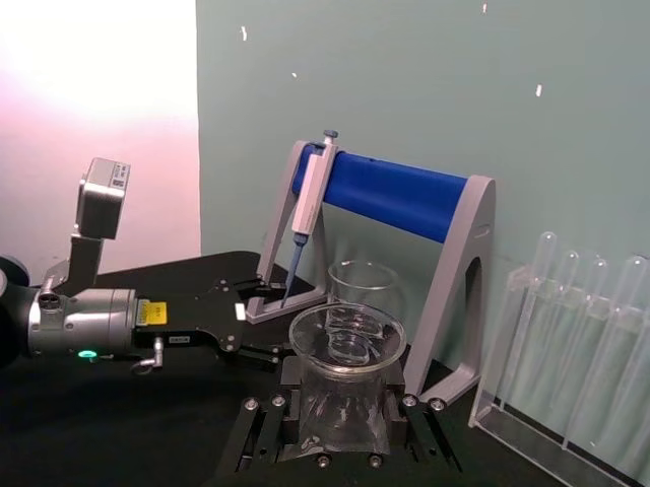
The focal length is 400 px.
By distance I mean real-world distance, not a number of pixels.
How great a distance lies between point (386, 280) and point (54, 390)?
0.410 metres

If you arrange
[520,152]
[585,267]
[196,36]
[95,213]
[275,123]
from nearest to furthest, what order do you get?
[95,213] < [585,267] < [520,152] < [275,123] < [196,36]

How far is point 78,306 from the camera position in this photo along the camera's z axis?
0.321 metres

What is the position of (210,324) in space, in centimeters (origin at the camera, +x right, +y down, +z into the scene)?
(-10.1, 7.3, 36.2)

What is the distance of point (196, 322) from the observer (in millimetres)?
360

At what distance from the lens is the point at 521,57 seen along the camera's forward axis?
1.357 ft

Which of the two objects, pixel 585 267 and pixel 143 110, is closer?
pixel 585 267

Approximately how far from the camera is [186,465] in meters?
0.361

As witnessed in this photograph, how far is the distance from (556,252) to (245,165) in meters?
0.655

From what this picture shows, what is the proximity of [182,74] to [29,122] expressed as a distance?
1.092ft

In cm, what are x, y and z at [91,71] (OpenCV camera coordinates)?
(-48.6, -36.4, 83.5)

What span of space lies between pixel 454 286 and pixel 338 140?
13.40 inches

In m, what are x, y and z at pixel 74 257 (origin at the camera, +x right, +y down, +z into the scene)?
(-0.172, 0.009, 0.276)

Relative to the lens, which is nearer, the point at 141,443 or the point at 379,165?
the point at 141,443

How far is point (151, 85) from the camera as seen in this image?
0.909 m

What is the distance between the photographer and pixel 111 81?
85.9cm

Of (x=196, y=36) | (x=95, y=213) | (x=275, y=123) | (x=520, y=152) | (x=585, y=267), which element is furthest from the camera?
(x=196, y=36)

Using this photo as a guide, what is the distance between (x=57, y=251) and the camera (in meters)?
0.912

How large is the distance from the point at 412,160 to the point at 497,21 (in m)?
0.183

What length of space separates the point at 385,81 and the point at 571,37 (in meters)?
0.232

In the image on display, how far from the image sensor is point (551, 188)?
1.351 ft

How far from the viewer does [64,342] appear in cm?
31.5
